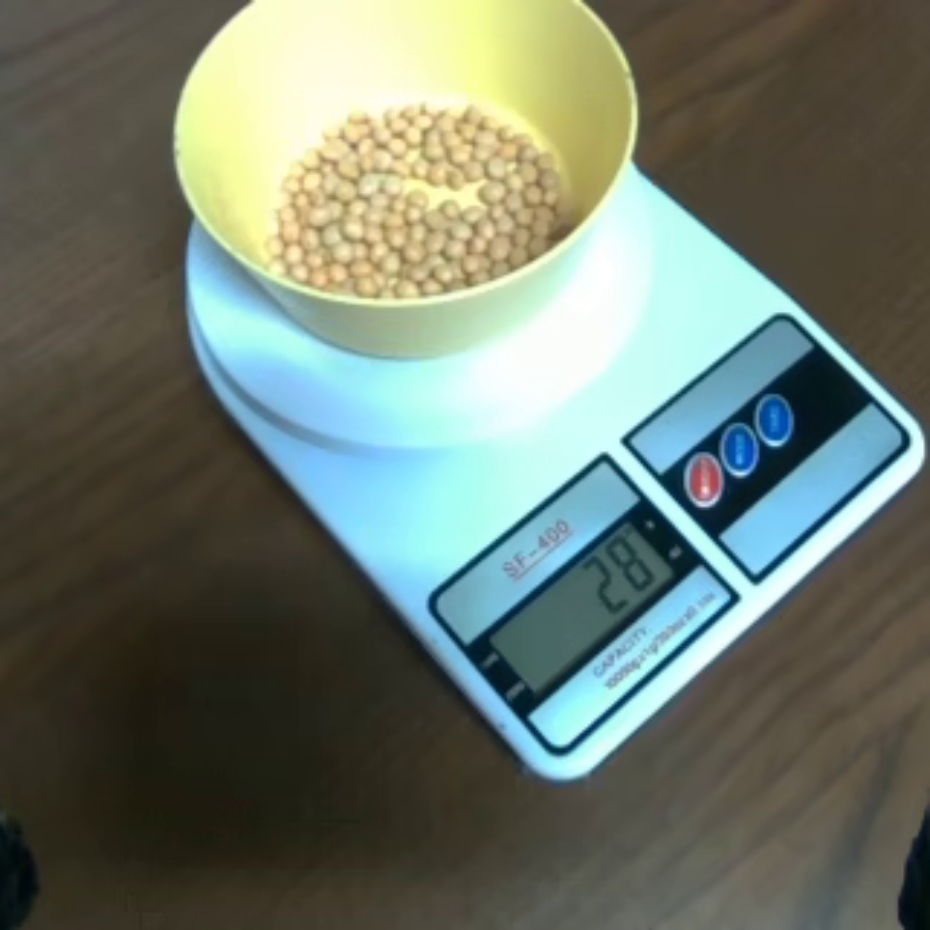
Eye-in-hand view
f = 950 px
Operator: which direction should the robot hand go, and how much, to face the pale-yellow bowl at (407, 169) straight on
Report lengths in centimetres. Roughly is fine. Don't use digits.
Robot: left two centimetres, up four centimetres
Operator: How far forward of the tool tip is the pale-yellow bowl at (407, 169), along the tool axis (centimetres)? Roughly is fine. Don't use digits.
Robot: twenty-three centimetres
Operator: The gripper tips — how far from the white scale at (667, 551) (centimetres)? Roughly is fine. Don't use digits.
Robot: eighteen centimetres
